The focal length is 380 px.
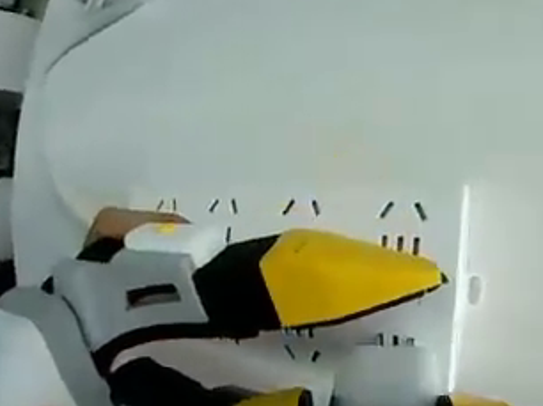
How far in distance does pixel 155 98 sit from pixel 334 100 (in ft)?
0.51

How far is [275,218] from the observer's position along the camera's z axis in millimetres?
182

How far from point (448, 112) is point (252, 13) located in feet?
0.49

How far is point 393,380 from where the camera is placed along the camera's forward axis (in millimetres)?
100

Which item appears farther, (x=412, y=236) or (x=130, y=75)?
(x=130, y=75)

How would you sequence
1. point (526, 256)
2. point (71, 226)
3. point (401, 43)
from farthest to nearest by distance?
point (71, 226) → point (401, 43) → point (526, 256)

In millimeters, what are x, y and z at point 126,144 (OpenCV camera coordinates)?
(-124, -49, 298)

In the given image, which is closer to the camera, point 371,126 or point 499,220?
point 499,220

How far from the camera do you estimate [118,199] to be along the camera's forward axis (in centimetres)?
30.0

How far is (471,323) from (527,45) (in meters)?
0.14

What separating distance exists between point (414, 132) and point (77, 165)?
0.32 metres

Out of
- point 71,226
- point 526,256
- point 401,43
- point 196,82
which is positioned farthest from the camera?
point 71,226

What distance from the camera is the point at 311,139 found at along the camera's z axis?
8.03 inches

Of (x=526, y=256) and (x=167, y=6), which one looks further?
(x=167, y=6)

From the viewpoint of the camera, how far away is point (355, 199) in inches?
6.35

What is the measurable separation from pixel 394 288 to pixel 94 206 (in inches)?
12.00

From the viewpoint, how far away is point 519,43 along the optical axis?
145mm

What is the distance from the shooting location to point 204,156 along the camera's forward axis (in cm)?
24.6

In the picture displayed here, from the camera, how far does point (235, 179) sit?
9.09 inches

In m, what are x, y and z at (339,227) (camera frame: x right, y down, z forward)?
(0.030, 0.011, 0.163)

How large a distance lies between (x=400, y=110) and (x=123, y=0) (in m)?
0.33

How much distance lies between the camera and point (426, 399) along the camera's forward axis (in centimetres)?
9.2

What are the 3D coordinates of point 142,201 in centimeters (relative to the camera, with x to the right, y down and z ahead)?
(-10.1, -0.3, 28.1)
